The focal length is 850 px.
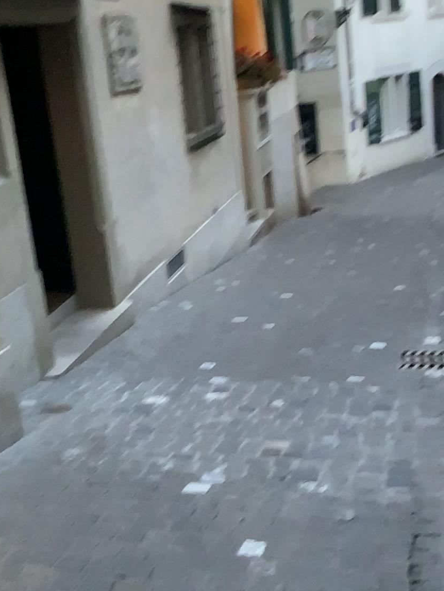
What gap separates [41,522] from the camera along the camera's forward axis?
2988 millimetres

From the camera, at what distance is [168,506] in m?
3.11

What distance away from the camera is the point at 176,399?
4490mm

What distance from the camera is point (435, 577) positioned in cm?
256

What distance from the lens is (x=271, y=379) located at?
4811mm

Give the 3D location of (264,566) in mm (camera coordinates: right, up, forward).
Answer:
(129, -838, 2657)

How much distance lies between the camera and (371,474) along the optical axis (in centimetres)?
335

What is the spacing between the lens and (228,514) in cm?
303

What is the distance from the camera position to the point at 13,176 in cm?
487

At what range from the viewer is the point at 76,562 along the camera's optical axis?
2698mm
